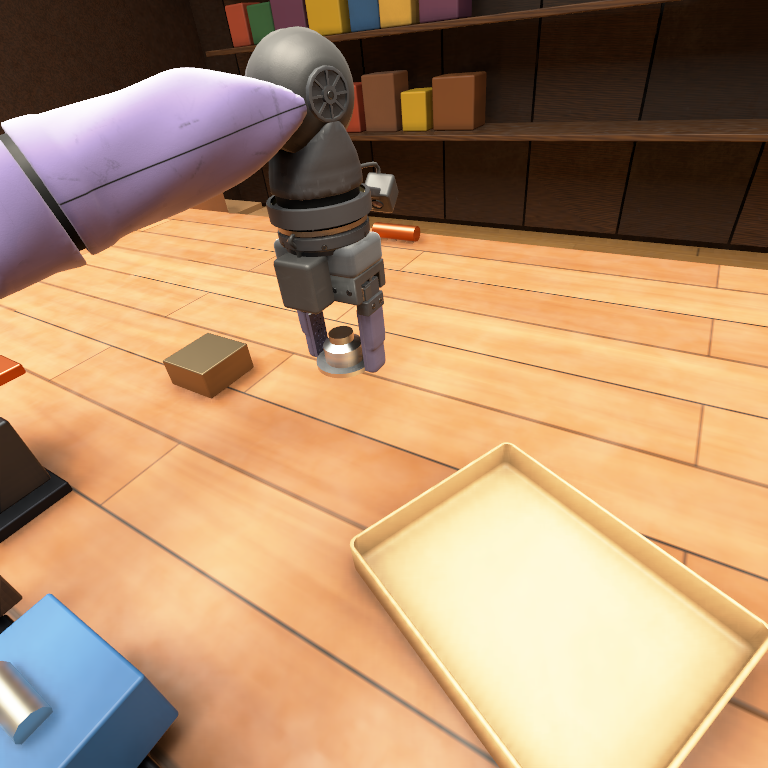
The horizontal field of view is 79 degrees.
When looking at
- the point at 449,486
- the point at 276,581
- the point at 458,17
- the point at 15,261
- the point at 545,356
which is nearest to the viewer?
the point at 15,261

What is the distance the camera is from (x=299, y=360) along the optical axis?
579 mm

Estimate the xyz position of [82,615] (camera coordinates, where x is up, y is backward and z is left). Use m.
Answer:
(-0.166, -0.334, 0.216)

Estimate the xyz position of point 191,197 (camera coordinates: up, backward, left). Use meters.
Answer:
(0.099, -0.247, 0.102)

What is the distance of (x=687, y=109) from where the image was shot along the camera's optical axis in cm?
229.6

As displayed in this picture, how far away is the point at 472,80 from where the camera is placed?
2.46 meters

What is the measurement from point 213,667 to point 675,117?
117.55 inches

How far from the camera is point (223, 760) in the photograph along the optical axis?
257 mm

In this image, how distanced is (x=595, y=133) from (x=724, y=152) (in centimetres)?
68.3

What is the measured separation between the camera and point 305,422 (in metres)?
0.48

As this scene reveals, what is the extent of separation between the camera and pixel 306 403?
50.8 cm

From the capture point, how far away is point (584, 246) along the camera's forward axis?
279.1 centimetres

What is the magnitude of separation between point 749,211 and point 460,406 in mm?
2772

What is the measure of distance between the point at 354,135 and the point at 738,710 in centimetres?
313.9

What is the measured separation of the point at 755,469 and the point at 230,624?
1.389 feet

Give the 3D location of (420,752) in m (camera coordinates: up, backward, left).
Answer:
(-0.199, -0.252, -0.020)

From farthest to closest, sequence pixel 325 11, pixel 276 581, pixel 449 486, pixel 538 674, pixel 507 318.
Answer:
pixel 325 11, pixel 507 318, pixel 449 486, pixel 276 581, pixel 538 674

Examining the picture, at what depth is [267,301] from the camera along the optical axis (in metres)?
0.72

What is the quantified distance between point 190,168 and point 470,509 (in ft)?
0.98

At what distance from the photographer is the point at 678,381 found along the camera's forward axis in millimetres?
478

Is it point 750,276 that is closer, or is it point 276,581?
point 276,581

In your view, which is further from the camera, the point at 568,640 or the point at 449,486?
the point at 449,486

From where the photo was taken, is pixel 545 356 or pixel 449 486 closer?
pixel 449 486
